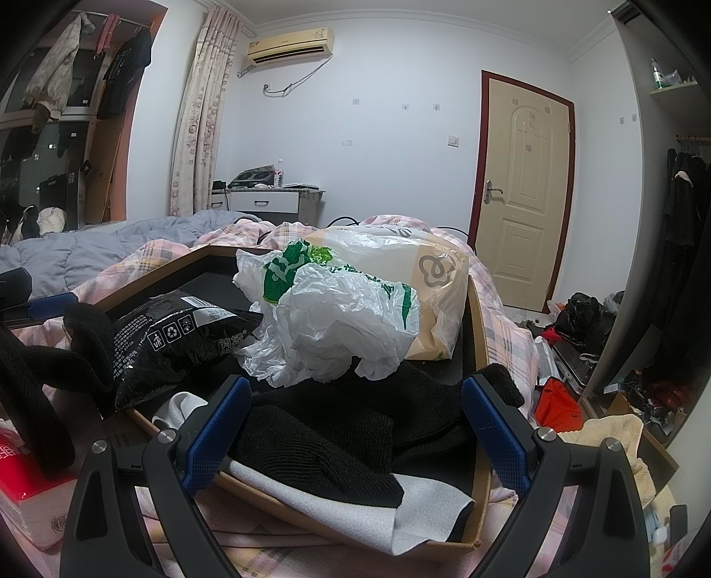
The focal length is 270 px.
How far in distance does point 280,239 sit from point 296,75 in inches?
82.36

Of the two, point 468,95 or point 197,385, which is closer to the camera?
point 197,385

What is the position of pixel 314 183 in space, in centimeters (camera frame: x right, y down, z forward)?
(-30.8, -91.6, 198.8)

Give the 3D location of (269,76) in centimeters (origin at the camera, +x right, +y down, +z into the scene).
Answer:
(-71.3, -190.5, 165.3)

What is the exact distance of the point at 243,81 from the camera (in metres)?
1.68

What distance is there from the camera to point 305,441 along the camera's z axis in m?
0.10

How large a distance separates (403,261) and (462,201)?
2.00 metres

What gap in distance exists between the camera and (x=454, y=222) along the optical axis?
1927 millimetres

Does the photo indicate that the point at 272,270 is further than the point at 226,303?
No

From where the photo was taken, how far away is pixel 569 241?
1.71 meters

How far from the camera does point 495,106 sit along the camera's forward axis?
4.874 feet

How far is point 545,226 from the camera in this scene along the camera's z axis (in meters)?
1.76

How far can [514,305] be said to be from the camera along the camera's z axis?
81.06 inches

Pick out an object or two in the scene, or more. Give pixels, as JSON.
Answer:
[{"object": "pale grey cloth", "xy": [418, 507]}]

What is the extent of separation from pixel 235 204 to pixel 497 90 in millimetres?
2198

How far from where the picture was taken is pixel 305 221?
186.7 cm

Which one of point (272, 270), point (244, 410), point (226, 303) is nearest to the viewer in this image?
point (244, 410)

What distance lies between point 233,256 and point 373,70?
2.15 metres
